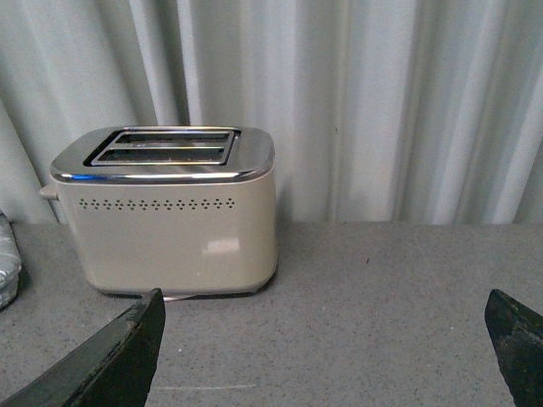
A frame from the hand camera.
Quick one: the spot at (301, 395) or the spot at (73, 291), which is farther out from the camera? The spot at (73, 291).
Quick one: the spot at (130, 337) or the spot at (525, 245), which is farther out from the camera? The spot at (525, 245).
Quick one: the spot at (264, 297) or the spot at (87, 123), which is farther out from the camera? The spot at (87, 123).
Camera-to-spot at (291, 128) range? 0.603 m.
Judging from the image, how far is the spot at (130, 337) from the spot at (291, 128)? 0.546 m.
